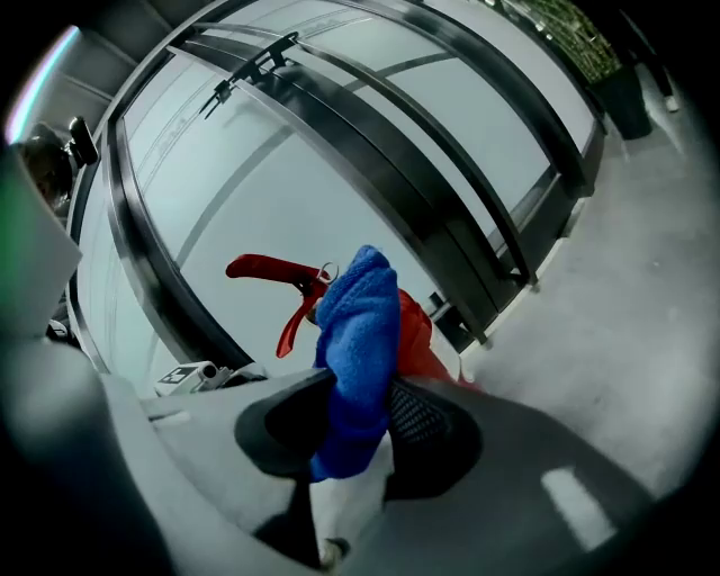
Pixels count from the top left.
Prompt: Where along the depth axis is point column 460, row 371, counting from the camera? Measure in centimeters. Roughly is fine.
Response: roughly 16 centimetres

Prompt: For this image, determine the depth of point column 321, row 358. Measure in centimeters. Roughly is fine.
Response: roughly 10 centimetres

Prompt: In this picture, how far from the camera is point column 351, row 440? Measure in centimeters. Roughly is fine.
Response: roughly 8 centimetres

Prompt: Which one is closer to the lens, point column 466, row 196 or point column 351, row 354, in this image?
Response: point column 351, row 354

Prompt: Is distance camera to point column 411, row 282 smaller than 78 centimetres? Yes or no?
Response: yes

